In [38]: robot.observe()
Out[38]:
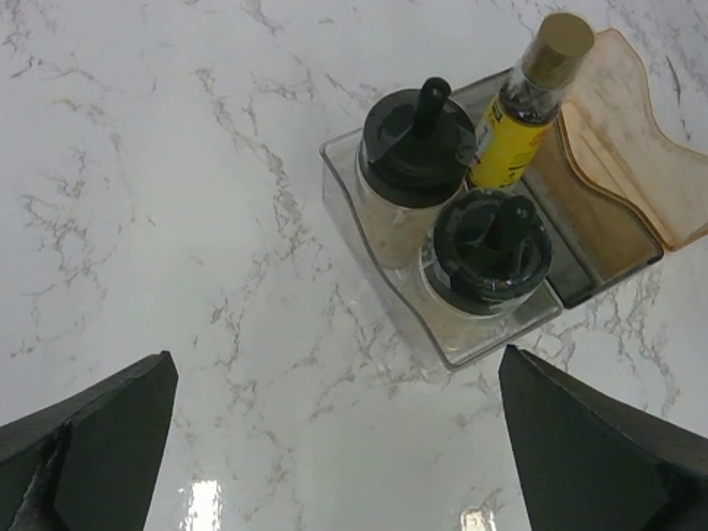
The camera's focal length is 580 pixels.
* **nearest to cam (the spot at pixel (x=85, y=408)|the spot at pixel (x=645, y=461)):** the spot at pixel (x=645, y=461)
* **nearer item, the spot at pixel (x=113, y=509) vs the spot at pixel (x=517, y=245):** the spot at pixel (x=113, y=509)
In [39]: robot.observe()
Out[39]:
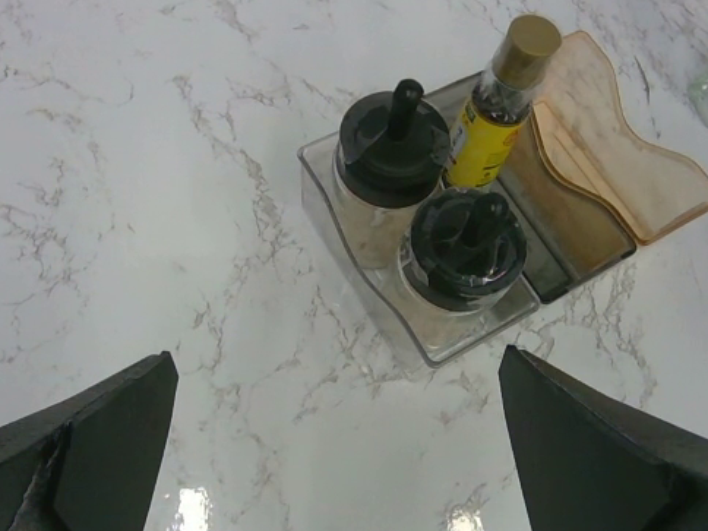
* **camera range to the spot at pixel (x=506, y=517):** 35.1 cm
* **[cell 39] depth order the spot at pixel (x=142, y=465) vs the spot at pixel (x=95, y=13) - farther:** the spot at pixel (x=95, y=13)
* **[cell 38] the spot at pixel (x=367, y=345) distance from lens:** 37.9 cm
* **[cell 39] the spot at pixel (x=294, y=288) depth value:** 39.3 cm
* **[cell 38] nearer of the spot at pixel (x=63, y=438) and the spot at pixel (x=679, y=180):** the spot at pixel (x=63, y=438)
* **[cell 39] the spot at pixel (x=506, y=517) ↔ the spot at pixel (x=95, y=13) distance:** 48.5 cm
